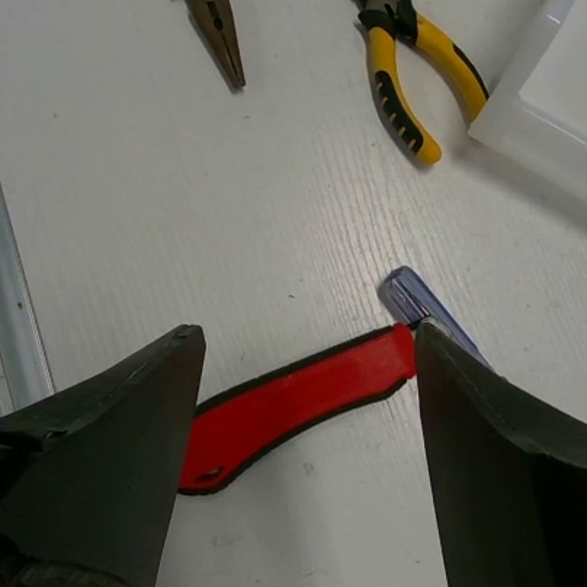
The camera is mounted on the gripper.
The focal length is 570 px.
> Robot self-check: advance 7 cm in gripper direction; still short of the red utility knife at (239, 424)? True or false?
False
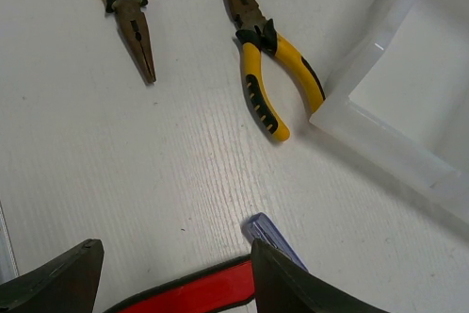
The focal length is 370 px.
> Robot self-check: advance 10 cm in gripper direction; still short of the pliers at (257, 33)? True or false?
True
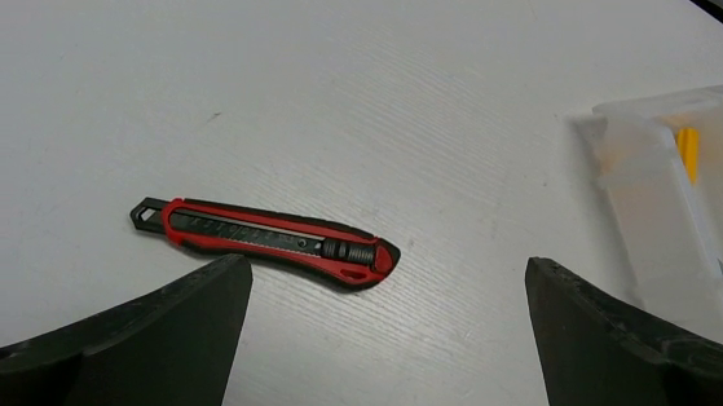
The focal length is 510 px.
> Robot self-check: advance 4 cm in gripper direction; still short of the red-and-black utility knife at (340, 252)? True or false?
True
